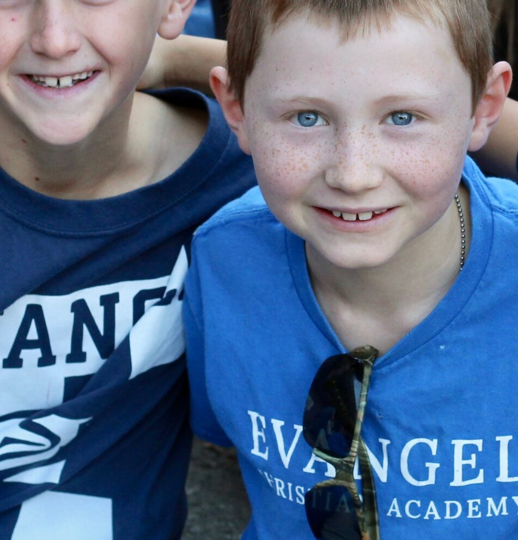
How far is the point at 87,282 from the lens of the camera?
172 centimetres

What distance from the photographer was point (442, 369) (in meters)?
1.51

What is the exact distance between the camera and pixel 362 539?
1.53 metres

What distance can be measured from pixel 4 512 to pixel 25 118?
56cm

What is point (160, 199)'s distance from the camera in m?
1.74

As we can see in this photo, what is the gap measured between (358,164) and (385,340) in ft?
0.91

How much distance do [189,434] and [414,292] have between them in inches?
20.6

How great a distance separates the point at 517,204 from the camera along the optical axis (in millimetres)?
1533

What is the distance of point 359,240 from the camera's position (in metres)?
1.44

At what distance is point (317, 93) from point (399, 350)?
0.34 metres

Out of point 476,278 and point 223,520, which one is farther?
point 223,520

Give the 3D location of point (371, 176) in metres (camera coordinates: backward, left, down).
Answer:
(-1.38, -0.12, -0.10)

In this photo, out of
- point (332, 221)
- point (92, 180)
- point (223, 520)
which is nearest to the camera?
point (332, 221)

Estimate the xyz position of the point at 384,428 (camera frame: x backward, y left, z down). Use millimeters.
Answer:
(-1531, -153, 193)

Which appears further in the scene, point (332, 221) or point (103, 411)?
point (103, 411)

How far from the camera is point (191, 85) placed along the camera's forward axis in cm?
200

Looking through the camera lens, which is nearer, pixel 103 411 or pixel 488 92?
pixel 488 92

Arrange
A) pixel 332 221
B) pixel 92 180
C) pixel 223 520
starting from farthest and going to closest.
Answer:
pixel 223 520
pixel 92 180
pixel 332 221

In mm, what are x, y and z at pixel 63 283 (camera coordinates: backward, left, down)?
(-1711, 270, 18)

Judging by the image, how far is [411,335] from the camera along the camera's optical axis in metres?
1.50

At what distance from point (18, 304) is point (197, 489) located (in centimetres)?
88

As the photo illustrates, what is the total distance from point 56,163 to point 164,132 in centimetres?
20

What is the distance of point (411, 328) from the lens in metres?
1.55
